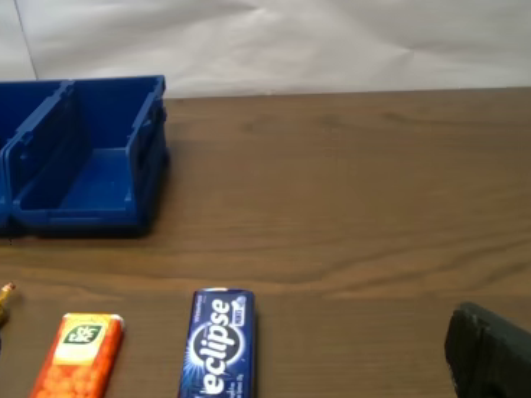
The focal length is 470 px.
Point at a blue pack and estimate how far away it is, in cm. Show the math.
Position in the image: (218, 374)
Edges: (185, 349), (255, 352)
Size in pixels = sqrt((255 - 185)^2 + (352 - 349)^2) = 70 px
Real size ≈ 3.8 cm
Distance from the camera = focal length * real size / size in pixels = 470 * 3.8 / 70 = 25.5 cm
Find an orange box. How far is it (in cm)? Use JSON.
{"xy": [74, 377], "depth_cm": 25.9}
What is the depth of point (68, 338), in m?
0.281
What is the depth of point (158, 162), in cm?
42.7
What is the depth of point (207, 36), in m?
0.571
